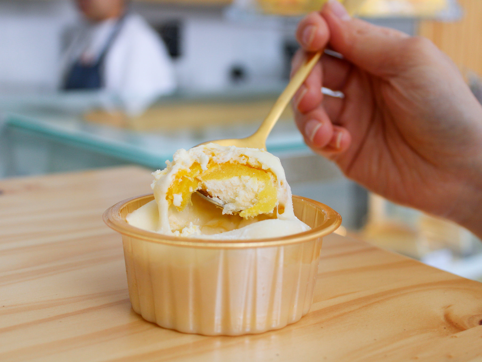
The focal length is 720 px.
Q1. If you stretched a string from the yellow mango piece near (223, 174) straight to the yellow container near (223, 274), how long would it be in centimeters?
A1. approx. 4.6 cm

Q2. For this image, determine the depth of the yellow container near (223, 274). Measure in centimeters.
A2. approx. 23.8 cm

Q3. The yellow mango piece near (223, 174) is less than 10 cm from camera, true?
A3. no

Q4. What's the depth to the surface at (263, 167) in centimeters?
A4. approx. 26.7 cm

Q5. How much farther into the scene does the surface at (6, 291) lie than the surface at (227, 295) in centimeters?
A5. approx. 3.6 cm

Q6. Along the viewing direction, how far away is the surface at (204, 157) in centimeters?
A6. approx. 26.2 cm

